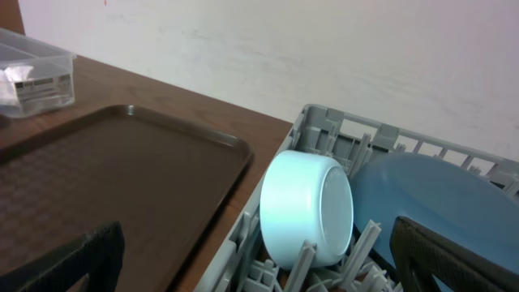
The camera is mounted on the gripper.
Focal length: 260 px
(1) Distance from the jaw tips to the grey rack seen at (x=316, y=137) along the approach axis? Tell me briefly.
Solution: Still 384 millimeters.
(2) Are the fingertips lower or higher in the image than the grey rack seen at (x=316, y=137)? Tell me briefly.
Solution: In the image, the fingertips appear lower than the grey rack seen at (x=316, y=137).
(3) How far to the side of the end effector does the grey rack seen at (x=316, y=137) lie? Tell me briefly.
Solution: 109 millimeters to the right, more or less.
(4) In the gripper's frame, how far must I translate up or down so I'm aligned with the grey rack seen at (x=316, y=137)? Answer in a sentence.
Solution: Move the gripper 121 millimeters down.
